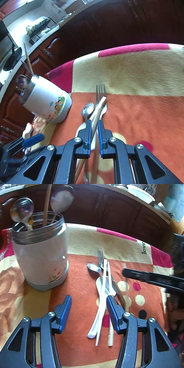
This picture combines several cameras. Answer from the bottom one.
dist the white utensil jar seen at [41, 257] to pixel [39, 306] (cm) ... 10
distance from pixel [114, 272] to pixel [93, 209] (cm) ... 79
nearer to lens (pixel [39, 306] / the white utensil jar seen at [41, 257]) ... white utensil jar seen at [41, 257]
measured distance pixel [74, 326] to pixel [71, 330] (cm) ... 1
